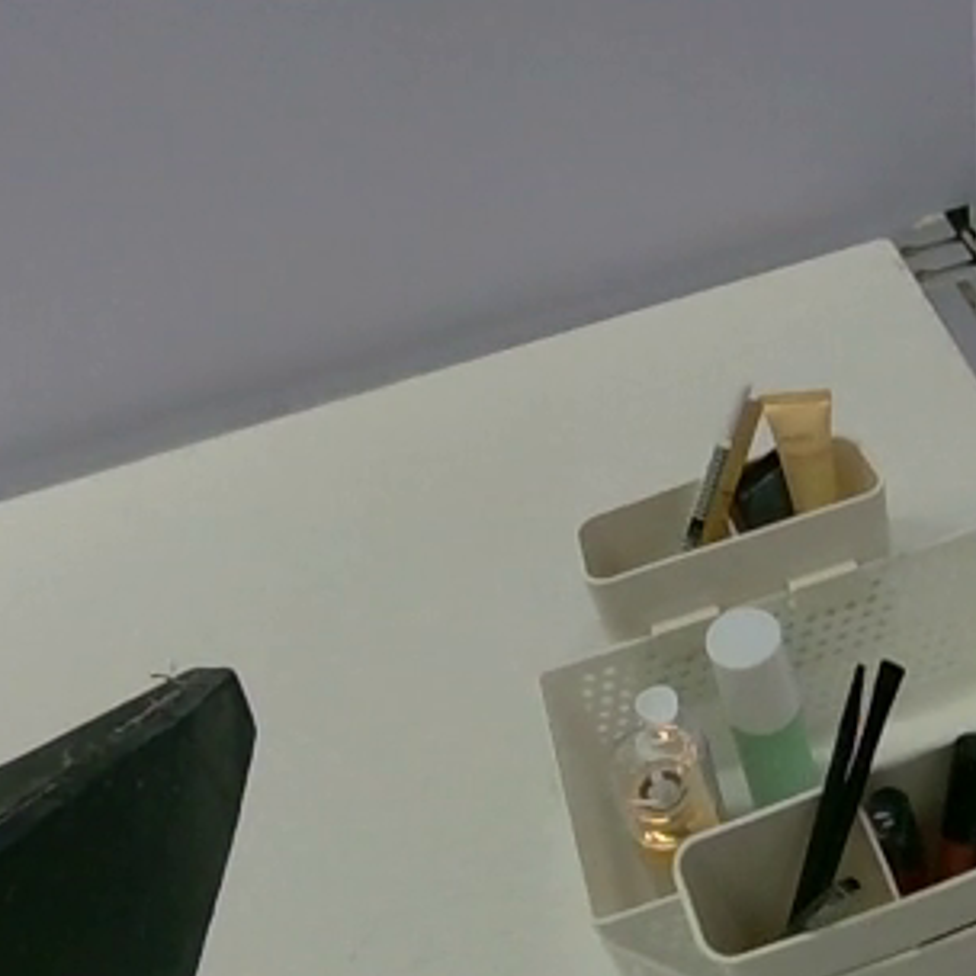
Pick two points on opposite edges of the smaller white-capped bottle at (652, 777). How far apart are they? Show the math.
Physical size ≈ 3.4 cm
Edges: (622, 786), (708, 762)
Size in pixels = √((708 - 622)² + (786 - 762)²) = 89 px
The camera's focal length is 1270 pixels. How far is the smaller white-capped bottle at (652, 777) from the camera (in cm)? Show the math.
Distance from the camera = focal length × physical size / size in pixels = 1270 × 3.4 / 89 = 48.5 cm
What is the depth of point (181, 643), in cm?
72.6
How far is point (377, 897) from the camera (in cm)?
58.4
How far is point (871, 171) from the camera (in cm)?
83.9
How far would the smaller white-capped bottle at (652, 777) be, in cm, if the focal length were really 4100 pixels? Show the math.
Distance from the camera = focal length × physical size / size in pixels = 4100 × 3.4 / 89 = 156.6 cm
